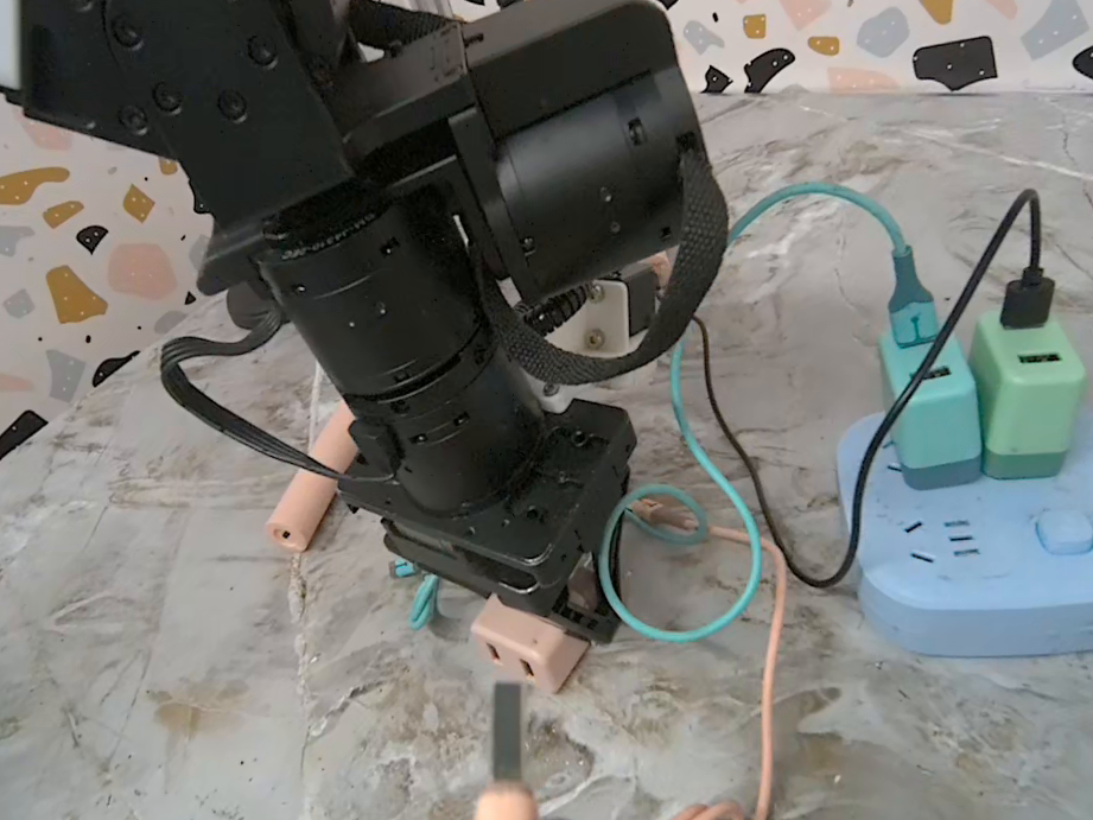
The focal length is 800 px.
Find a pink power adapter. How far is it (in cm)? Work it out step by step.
Position in the image: (527, 653)
Endpoints: (474, 619), (575, 672)
Size in the image = √((575 − 474)² + (672 − 619)²) = 114 px
Actual size ≈ 4.6 cm
Distance from the camera = focal length × actual size ÷ size in the image = 800 × 4.6 ÷ 114 = 32.3 cm
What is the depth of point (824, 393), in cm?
39.9
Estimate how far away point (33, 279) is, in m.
0.683
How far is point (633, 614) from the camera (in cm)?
34.3
